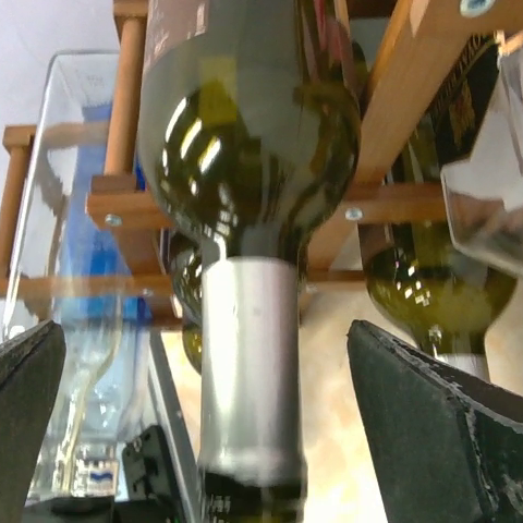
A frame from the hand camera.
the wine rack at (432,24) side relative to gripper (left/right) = right
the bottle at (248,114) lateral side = right
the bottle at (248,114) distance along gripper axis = 3.5 cm
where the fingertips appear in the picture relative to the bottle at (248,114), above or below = below
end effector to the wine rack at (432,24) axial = 3.5 cm
